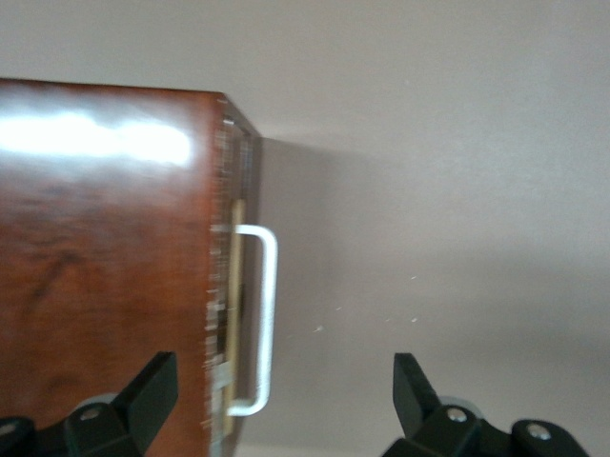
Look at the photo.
**Give the depth of the handle at column 266, row 324 relative to the camera. (Unit: cm) Just the number.**
31.6

**How long would a straight line from the point at column 201, row 103 to the handle at column 266, row 324 be (cm)? Just the number.**
18.3

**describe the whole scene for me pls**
A shiny reddish-brown wooden cabinet or box fills the left side, with a bright light reflection near its top and a white bar handle on its right side. Behind it is a plain grey-beige surface with a soft shadow and a few small pale specks. Two black gripper fingers with visible screws poke in from the bottom, and the image is a bit blurry.

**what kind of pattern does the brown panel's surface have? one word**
Woodgrain

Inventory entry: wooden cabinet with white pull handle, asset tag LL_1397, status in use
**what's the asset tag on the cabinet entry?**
The asset tag is LL_1397.

**Which object has the greater depth, the point at column 339, row 107 or the point at column 201, row 103?**
point at column 339, row 107

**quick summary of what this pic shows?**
A glossy brown wooden cabinet or box with a white handle on its side, seen between two black gripper fingers against a plain greyish wall.

